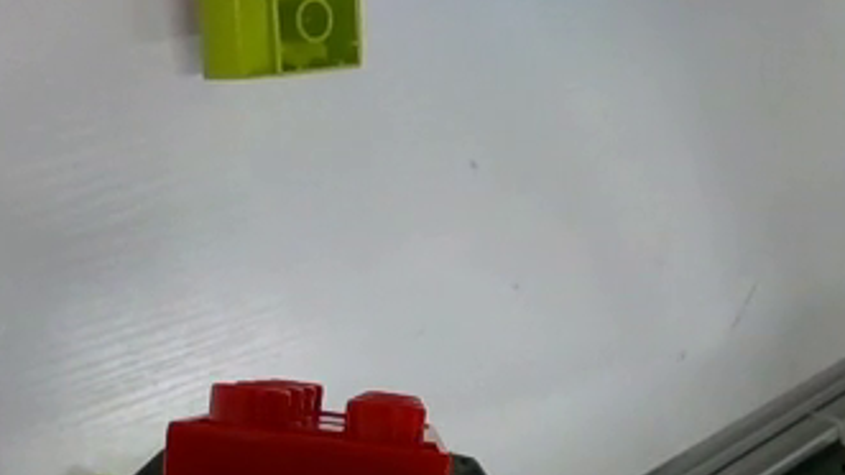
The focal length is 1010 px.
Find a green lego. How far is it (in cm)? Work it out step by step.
Location: (271, 21)
Edge pixels: (203, 26), (358, 15)
Size in pixels = √((358 − 203)² + (26 − 15)²) = 155 px
Real size ≈ 4.9 cm
Depth = focal length × real size / size in pixels = 1010 × 4.9 / 155 = 31.9 cm
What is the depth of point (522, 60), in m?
0.416
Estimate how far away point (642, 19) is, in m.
0.451
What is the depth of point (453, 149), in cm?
40.7
